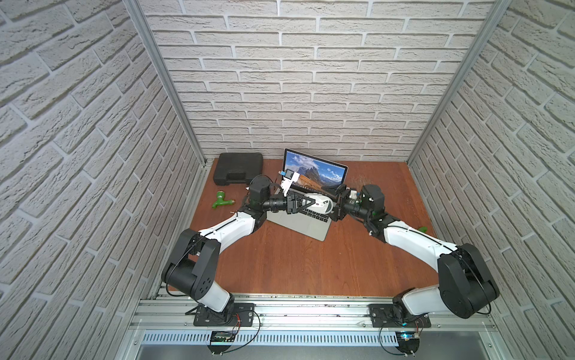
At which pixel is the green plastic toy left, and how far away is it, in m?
(221, 200), 1.043 m
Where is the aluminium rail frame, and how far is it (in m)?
(306, 320), 0.752 m
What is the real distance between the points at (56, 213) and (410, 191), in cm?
128.7
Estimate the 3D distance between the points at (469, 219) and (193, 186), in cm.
127.0
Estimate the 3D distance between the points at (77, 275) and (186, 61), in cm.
78.2
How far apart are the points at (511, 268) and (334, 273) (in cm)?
55.9
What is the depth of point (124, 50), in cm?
69.2
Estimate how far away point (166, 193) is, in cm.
92.6
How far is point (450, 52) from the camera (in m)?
0.83
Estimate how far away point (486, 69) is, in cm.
77.0
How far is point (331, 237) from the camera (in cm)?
94.9
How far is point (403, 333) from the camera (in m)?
0.74
